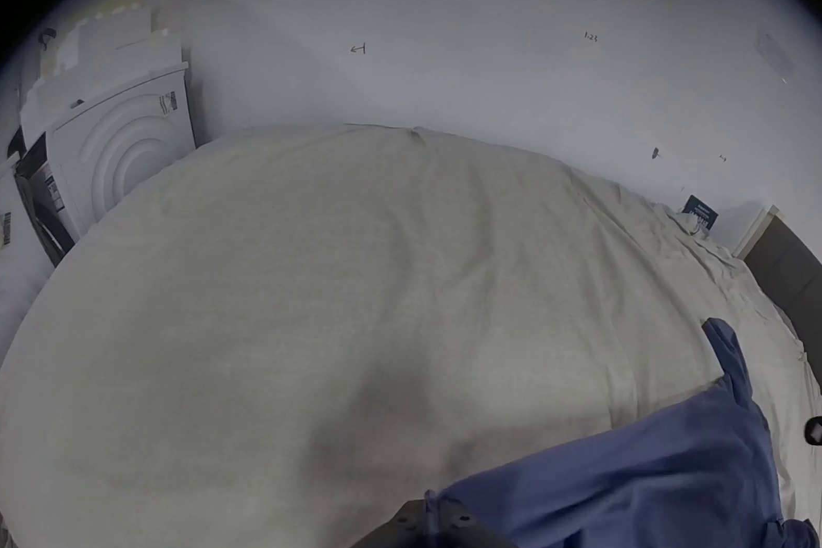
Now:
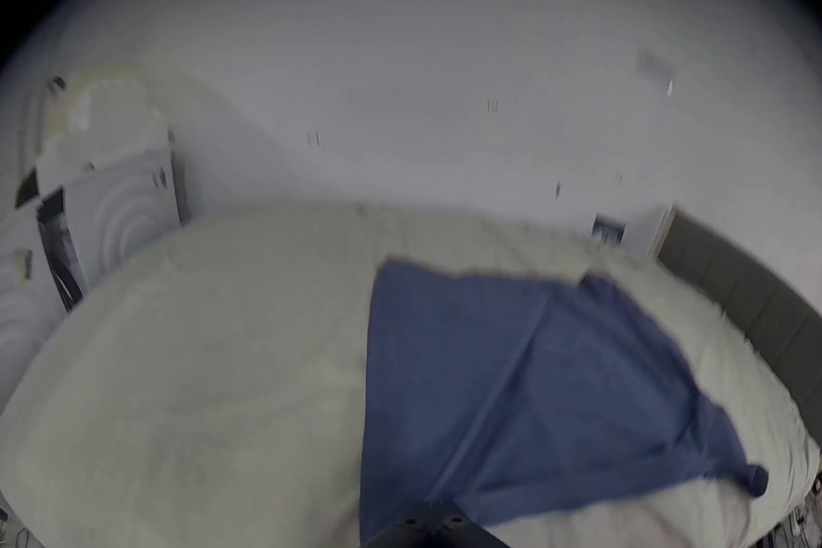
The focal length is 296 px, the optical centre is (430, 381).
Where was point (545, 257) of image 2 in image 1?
[647, 241]
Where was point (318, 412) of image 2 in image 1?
[309, 532]
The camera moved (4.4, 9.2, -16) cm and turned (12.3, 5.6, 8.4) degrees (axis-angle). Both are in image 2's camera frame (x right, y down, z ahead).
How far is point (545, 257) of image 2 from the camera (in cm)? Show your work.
Match in image 1: (647, 241)
Lens distortion: too large to triangulate
Depth by eye ~ 69.1 cm
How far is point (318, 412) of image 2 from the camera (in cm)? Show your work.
Match in image 1: (309, 532)
Lens distortion: too large to triangulate
Depth by eye ~ 27.5 cm
